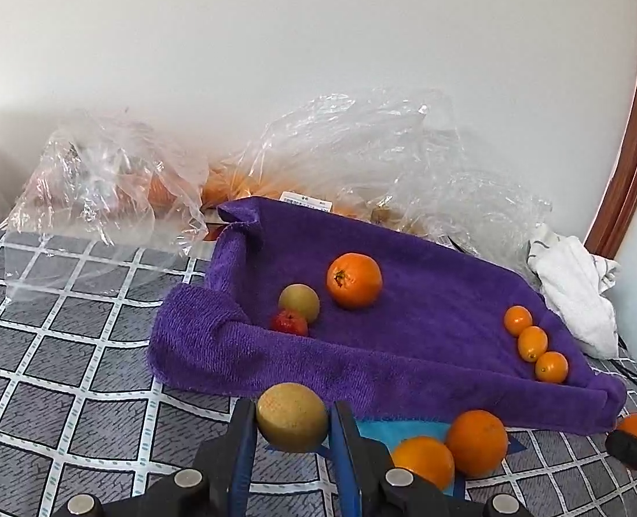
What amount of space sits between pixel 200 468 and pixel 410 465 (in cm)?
11.0

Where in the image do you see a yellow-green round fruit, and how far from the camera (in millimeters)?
[292, 416], 103 millimeters

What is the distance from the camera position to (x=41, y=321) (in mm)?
171

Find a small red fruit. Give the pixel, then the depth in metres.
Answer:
(290, 322), 0.208 metres

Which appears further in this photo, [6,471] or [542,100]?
[542,100]

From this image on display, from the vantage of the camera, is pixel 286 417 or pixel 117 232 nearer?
pixel 286 417

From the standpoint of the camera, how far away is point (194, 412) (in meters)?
0.16

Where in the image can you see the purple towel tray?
(355, 381)

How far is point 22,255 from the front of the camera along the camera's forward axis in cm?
20.3

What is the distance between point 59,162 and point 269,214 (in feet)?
0.68

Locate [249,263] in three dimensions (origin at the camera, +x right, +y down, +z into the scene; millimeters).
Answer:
(-51, 3, 262)

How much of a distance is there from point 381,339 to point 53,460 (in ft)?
0.72

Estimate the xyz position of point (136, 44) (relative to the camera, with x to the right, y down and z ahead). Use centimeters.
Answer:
(-22.1, -29.1, 35.8)

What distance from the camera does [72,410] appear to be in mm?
130

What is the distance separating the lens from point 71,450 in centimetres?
11.3

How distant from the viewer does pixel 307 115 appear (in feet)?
1.31

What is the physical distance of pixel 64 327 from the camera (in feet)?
0.57

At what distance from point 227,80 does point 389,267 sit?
0.30 m

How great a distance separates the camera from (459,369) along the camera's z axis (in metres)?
0.19

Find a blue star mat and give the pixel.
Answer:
(407, 431)
